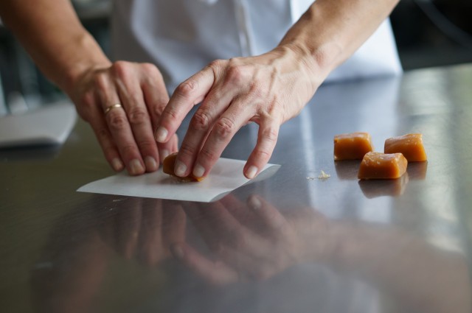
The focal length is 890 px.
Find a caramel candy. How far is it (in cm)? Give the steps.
Location: (382, 166)
Edge pixels: (359, 168), (407, 163)
Span in pixels = √((407 - 359)² + (168 - 163)²) = 48 px
Actual span ≈ 2.9 cm
Distance = focal length · actual span / span in pixels = 890 · 2.9 / 48 = 53.8 cm
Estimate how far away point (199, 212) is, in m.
0.525
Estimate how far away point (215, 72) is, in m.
0.605
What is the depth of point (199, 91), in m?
0.595
